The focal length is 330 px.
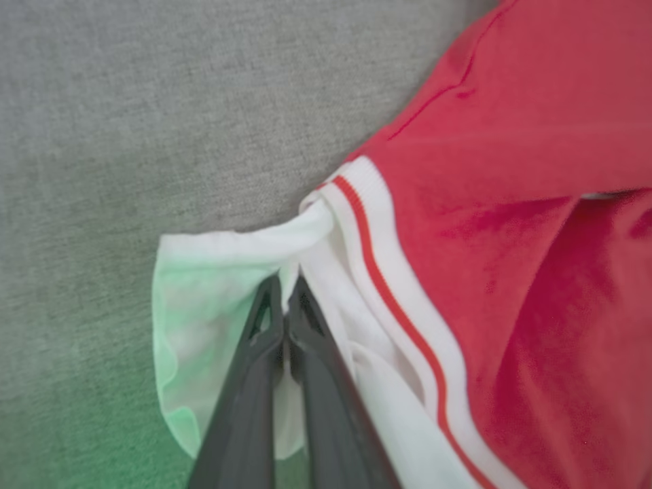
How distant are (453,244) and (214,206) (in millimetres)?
77

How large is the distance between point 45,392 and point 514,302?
144 millimetres

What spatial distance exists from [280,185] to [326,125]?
0.092 ft

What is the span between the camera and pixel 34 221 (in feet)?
0.304

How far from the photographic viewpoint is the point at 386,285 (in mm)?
103

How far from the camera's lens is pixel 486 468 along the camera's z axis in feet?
0.352

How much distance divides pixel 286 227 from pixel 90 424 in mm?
80

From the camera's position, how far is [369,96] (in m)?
0.122

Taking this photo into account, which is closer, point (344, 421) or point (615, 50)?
point (344, 421)

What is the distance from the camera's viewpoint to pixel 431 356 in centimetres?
10.4

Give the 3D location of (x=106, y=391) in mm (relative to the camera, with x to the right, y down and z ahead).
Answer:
(-63, 43, 89)

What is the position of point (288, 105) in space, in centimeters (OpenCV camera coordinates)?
(-1.3, -4.9, 11.5)

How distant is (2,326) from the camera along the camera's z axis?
0.281 ft

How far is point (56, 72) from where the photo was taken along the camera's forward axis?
0.342 ft

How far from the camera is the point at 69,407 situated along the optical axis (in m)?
0.087

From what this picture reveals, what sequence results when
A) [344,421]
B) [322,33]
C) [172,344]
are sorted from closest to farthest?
[344,421] < [172,344] < [322,33]

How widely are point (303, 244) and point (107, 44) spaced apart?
0.105 metres

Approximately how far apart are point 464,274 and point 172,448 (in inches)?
4.03

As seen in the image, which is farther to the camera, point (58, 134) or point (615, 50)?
point (615, 50)

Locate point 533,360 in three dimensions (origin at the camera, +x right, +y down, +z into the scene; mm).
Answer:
(67, 38, 116)

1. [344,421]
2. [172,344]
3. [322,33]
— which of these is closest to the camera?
[344,421]

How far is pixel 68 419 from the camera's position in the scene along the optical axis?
86 millimetres
